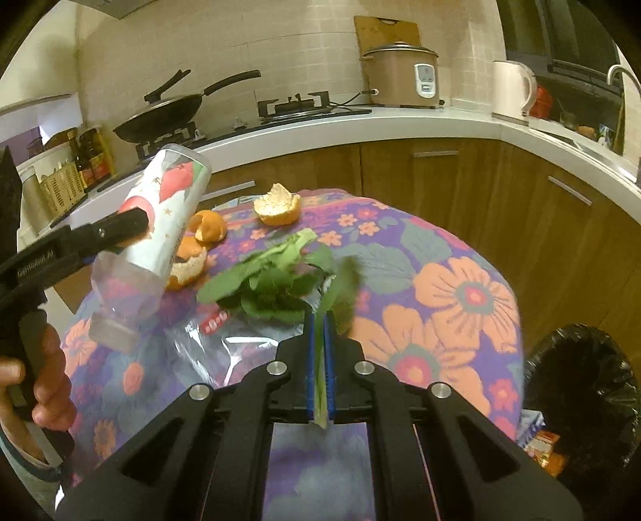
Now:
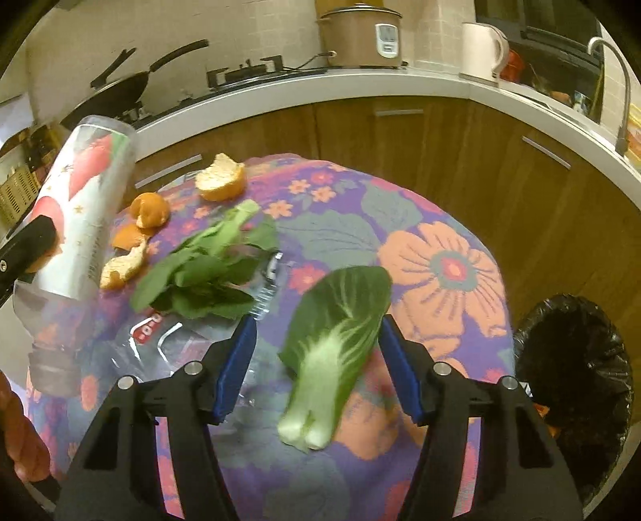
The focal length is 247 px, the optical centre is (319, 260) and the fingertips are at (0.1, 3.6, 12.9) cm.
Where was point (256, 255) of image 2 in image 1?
[316, 273]
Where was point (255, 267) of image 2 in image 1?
[313, 283]
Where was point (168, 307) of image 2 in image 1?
[236, 306]
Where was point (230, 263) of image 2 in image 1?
[296, 277]
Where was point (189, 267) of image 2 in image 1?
[262, 275]
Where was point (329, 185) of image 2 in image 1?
[374, 221]
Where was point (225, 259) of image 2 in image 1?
[291, 273]
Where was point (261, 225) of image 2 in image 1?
[319, 250]
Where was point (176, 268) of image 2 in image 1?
[250, 274]
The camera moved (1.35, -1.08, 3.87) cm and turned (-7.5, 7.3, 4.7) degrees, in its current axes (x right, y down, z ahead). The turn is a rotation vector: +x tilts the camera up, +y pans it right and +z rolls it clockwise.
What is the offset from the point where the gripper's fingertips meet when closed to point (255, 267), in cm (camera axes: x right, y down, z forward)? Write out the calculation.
Same point in image 1: (313, 283)
Lens distortion: small
With the camera's turn undone = (313, 283) rotated by (7.5, -7.3, -4.7) degrees = (282, 252)
Parallax in x = 282 - 255 = 27 px
Pixels from centre = 282 - 319 = -37 px
Depth = (focal length * move right - pixels from centre * move ahead) / parallax = (247 * 1.35 - (-37) * 3.87) / 27 = (333.45 - (-143.19)) / 27 = 476.64 / 27 = 17.7 cm
Right of the camera = (x - centre x) * depth / focal length = (255 - 319) * 17.7 / 247 = -4.6 cm
Down from the camera = (y - centre y) * depth / focal length = (267 - 260) * 17.7 / 247 = 0.5 cm
From the fingertips = (right, down, depth) - fingertips = (-4.6, 0.5, 17.7) - (0.1, 3.6, 12.9) = (-4.7, -3.1, 4.8) cm
Would the fingertips close on that exact spot? no
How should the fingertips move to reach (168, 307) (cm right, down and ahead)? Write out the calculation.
Same point in image 1: (236, 306)
Lens distortion: too large to triangulate
Depth by eye ≈ 15.6 cm
Right of the camera ≈ -11.3 cm
Down from the camera ≈ 3.5 cm
From the fingertips = (right, down, depth) - fingertips = (-11.3, 3.5, 15.6) - (0.1, 3.6, 12.9) = (-11.4, -0.1, 2.7) cm
Would the fingertips close on that exact spot? no
